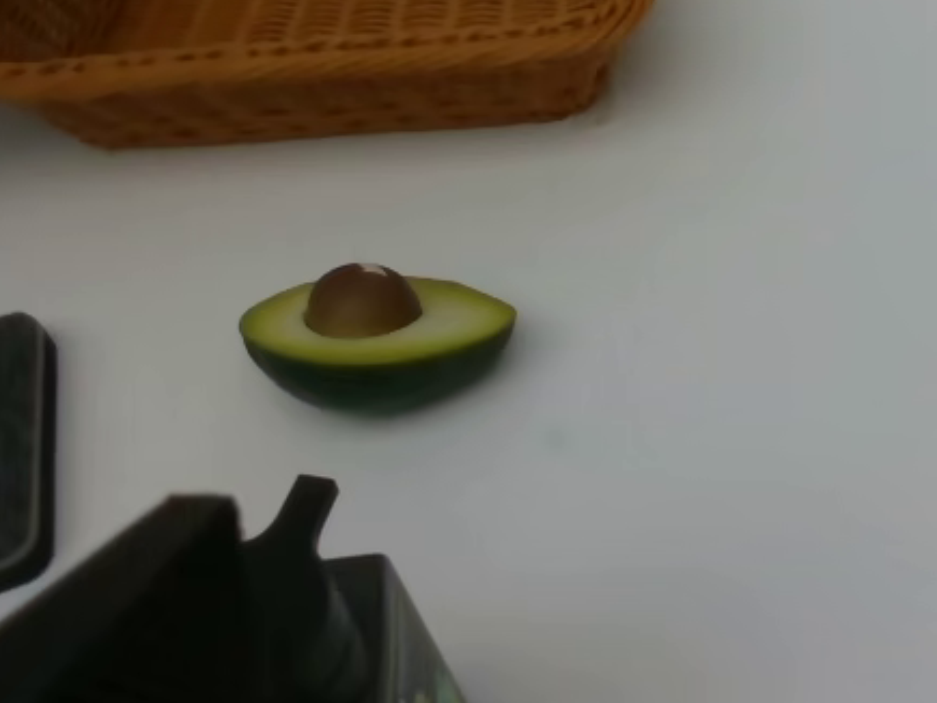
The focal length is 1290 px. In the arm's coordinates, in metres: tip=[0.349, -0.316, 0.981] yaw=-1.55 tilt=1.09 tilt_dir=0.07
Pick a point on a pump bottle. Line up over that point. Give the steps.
Pump bottle: at (345, 643)
Spot straight below the gripper: below the image
Offset right in the image ≈ -0.087 m
Offset up in the image ≈ 0.058 m
Image right, in the arm's axes = (cos(yaw), sin(yaw)) = (cos(-1.55), sin(-1.55)) = (0.021, -1.000)
Image up, in the arm's axes = (-sin(yaw), cos(yaw)) = (1.000, 0.021)
Move = offset right × image right + offset up × image up = -0.087 × (0.021, -1.000) + 0.058 × (1.000, 0.021) = (0.056, 0.088) m
Target = tip + move = (0.349, -0.316) + (0.056, 0.088) = (0.405, -0.228) m
Length of the move = √(0.056² + 0.088²) = 0.104 m
Lined up before moving (within 0.02 m)? 0.104 ≥ 0.02, so no
